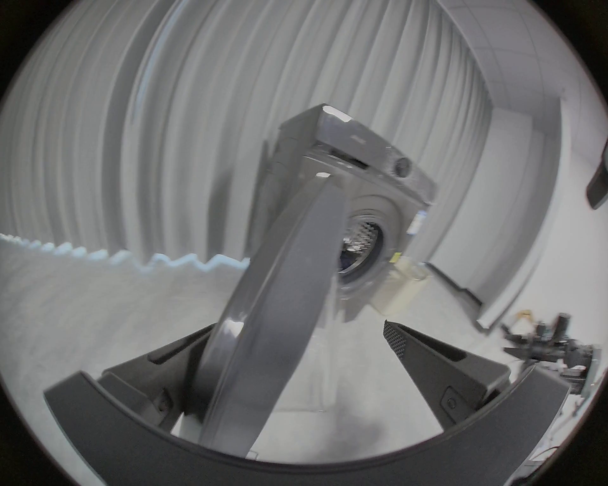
(1) Say the depth of pixel x=357, y=106. No need to be exact.
Solution: 29 inches
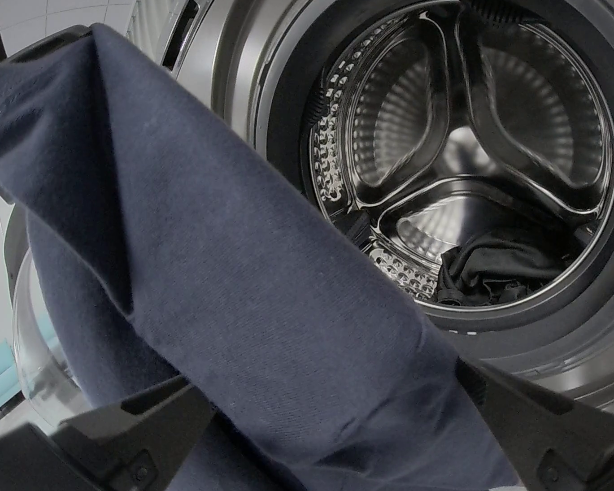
(2) Say the depth of pixel x=485, y=294. No need to be exact.
Solution: 9 inches
